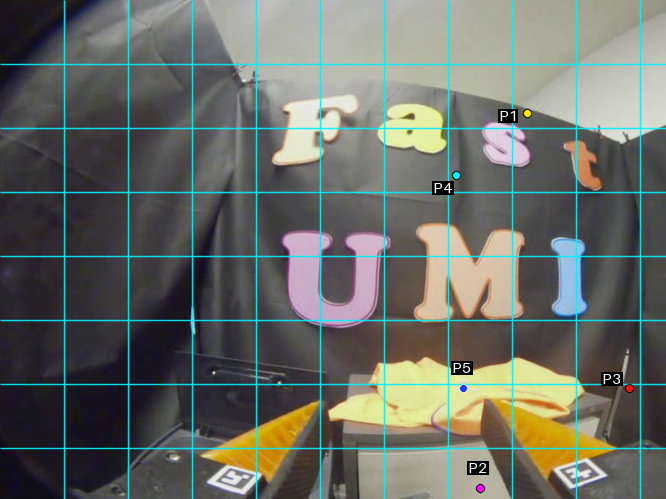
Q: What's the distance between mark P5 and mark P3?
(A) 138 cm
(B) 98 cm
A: (B) 98 cm
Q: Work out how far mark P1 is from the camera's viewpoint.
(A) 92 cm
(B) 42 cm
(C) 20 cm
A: (A) 92 cm
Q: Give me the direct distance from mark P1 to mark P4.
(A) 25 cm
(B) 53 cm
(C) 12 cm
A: (B) 53 cm
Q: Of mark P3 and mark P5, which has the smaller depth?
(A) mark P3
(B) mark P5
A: (B) mark P5
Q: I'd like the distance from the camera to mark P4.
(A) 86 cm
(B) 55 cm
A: (A) 86 cm
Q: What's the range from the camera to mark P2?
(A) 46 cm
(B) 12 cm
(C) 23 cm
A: (C) 23 cm
